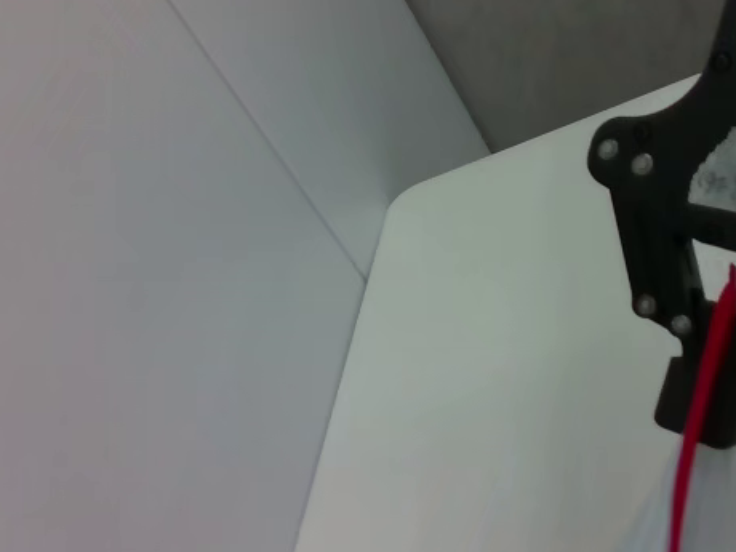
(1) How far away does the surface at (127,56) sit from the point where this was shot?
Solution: approx. 0.543m
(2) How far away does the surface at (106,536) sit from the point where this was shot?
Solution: approx. 0.454m
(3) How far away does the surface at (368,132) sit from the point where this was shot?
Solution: approx. 0.809m
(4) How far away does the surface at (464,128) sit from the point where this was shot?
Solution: approx. 1.026m
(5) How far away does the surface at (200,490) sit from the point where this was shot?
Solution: approx. 0.519m
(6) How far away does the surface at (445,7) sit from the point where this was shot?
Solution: approx. 0.951m
